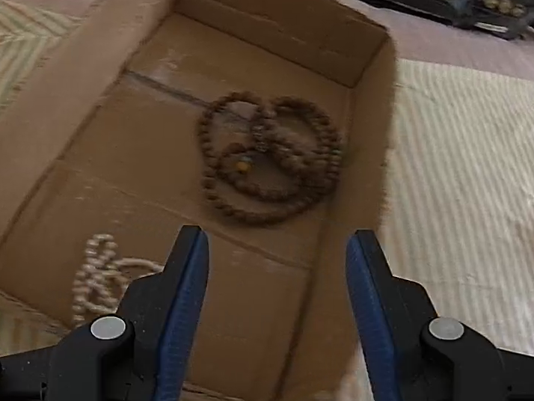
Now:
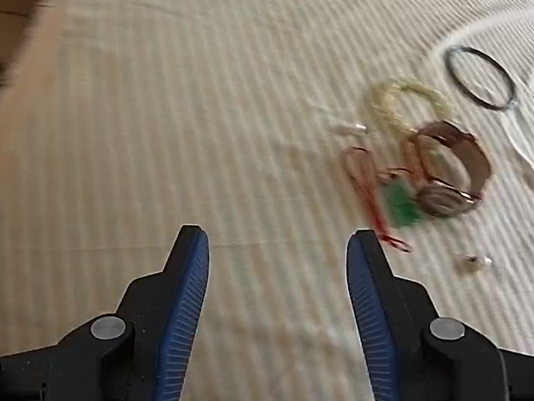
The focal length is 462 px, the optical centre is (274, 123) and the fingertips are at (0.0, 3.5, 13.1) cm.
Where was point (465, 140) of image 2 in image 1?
out of view
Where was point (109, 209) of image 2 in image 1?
[411, 251]
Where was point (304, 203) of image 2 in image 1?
[525, 264]
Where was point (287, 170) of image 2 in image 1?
[515, 238]
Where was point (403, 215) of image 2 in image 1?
out of view
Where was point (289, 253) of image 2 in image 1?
[518, 298]
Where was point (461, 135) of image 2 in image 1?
out of view
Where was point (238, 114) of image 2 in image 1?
[484, 190]
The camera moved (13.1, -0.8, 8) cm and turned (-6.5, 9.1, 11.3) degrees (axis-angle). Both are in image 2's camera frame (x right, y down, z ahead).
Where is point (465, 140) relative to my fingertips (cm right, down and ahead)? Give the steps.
Same point in image 1: out of view, so can't triangulate
Depth by eye ≈ 28.0 cm
Right of the camera ≈ 12.3 cm
Down from the camera ≈ 1.1 cm
Offset = (right, down, depth) − fingertips = (12.3, 1.1, 28.0) − (0.0, 3.5, 13.1) = (12.3, -2.4, 14.9) cm
Between the fingers? no
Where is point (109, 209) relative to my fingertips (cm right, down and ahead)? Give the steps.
Same point in image 1: (411, 251)
Lens distortion: too large to triangulate
Depth by eye ≈ 21.1 cm
Right of the camera ≈ -8.0 cm
Down from the camera ≈ 4.1 cm
Offset = (right, down, depth) − fingertips = (-8.0, 4.1, 21.1) − (0.0, 3.5, 13.1) = (-8.0, 0.6, 8.0) cm
Between the fingers? no
